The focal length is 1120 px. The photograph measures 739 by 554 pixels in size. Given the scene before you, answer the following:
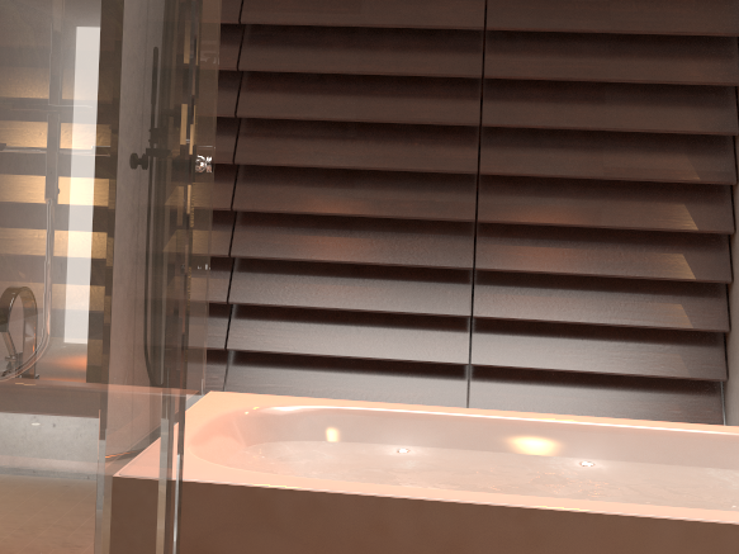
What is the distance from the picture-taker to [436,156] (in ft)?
14.7

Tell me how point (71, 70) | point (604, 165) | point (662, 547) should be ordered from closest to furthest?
1. point (71, 70)
2. point (662, 547)
3. point (604, 165)

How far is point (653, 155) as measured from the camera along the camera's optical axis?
4.42 m

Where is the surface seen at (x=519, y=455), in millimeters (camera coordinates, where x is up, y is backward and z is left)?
(-441, -2848, -370)

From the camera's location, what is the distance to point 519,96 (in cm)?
446

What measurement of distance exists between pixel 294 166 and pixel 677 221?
152 centimetres

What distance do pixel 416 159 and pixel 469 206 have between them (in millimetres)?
281

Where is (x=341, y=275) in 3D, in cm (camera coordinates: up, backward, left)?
(1, -457, 11)

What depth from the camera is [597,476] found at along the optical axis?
269cm

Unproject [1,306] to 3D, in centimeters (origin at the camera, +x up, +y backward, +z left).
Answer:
(-1, -33, 11)

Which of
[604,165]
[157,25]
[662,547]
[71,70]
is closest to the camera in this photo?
[71,70]

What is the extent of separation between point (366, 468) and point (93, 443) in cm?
225

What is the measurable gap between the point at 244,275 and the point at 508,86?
1.31 meters

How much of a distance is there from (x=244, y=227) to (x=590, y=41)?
1.57 metres

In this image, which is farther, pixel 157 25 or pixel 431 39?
pixel 431 39

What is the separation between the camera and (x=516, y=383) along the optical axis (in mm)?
4546

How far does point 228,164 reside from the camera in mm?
4608

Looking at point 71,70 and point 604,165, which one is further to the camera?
point 604,165

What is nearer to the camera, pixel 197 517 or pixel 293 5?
pixel 197 517

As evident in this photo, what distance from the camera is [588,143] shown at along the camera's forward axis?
446 cm

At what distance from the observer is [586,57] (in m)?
4.41

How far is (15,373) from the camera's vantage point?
0.34 meters

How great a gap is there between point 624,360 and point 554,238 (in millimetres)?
542
